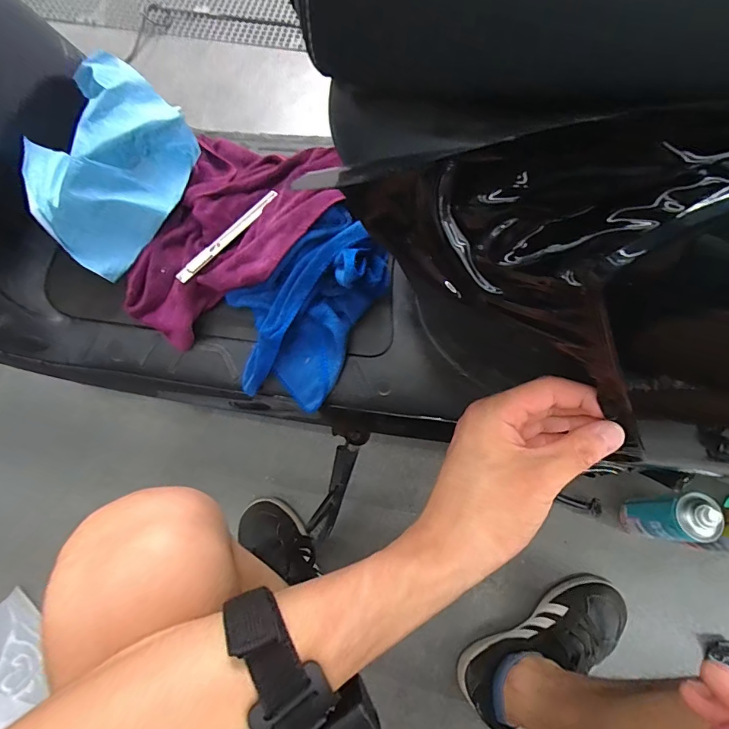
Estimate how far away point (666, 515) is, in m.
0.62
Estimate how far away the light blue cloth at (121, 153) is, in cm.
44.7
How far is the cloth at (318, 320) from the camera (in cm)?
41.3
